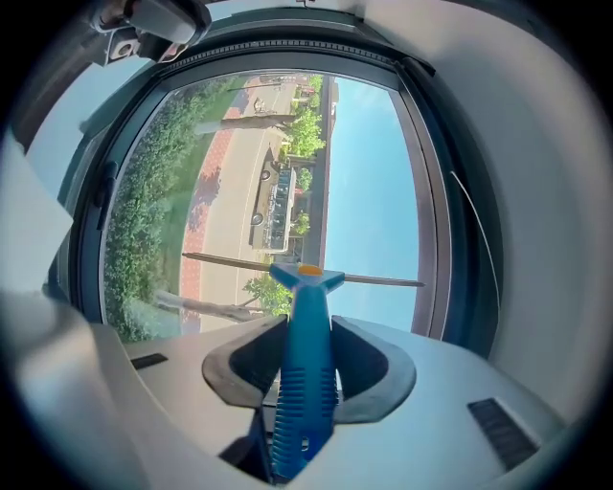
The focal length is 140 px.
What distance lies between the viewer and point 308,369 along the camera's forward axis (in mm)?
73
